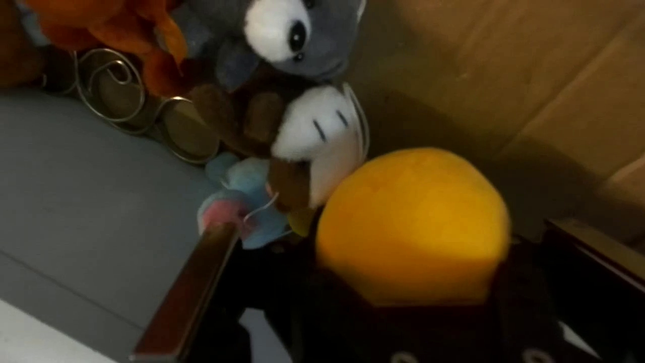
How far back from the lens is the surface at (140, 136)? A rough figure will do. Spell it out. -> eighteen centimetres
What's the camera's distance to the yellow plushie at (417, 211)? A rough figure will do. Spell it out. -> ten centimetres
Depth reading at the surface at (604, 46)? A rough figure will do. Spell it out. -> twelve centimetres
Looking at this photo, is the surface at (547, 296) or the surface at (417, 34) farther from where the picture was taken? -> the surface at (417, 34)
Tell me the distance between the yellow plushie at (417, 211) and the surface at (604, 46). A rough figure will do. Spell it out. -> nine centimetres
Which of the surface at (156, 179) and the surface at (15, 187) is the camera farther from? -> the surface at (156, 179)
